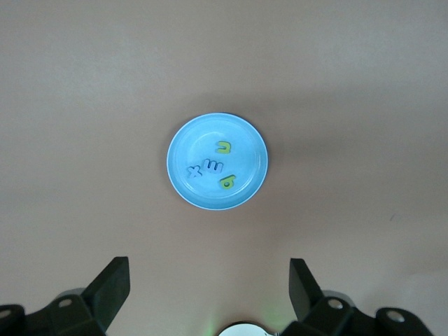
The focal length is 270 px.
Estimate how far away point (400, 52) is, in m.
0.528
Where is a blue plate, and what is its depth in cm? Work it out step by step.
Pixel: (244, 136)
Endpoints: (182, 126), (252, 196)
Size in the image = sqrt((252 - 182)**2 + (196 - 126)**2) = 99 px
True size ~ 19.9 cm
Distance from the camera = focal length * true size / size in the image = 270 * 19.9 / 99 = 54.3 cm
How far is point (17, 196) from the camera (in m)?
0.550
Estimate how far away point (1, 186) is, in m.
0.541
